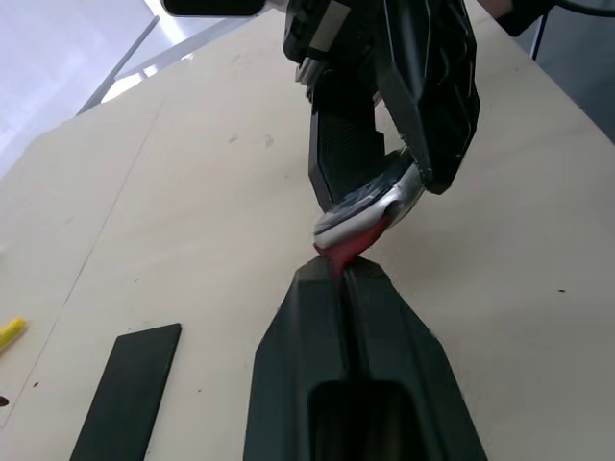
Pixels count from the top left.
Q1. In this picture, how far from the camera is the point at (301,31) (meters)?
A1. 0.143

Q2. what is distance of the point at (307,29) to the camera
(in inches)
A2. 5.6

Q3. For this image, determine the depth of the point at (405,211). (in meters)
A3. 0.083

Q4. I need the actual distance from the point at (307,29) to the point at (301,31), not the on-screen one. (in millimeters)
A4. 3

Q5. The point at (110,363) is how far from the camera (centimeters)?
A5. 28.1

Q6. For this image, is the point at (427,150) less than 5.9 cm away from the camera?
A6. No

